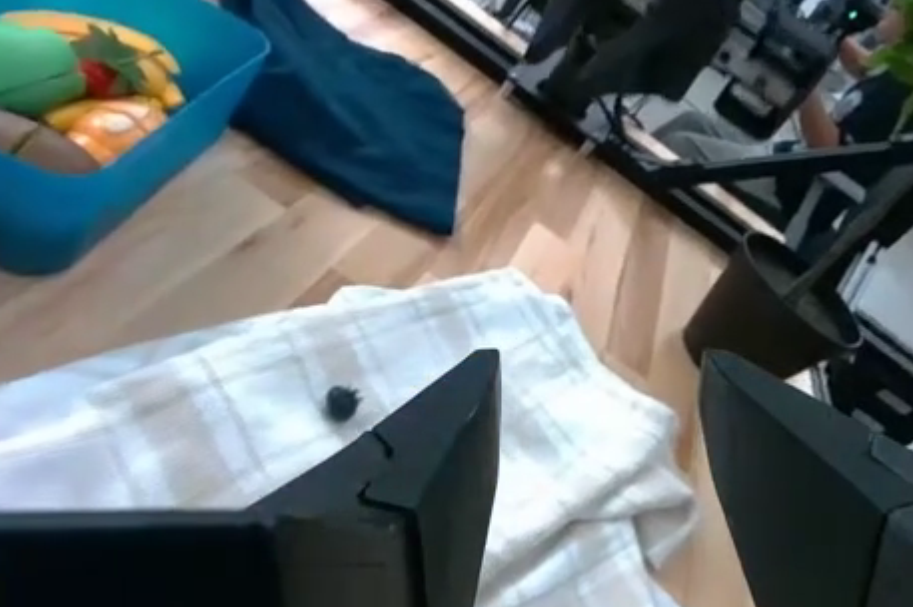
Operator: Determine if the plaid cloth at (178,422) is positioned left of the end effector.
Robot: Yep.
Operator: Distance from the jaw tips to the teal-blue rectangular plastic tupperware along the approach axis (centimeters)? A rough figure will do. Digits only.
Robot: 14
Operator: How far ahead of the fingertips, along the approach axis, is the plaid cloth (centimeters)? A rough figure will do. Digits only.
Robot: 11
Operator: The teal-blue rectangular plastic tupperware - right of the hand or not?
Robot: Nope.
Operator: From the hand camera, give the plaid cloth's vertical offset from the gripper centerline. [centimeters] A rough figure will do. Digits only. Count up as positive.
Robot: -8
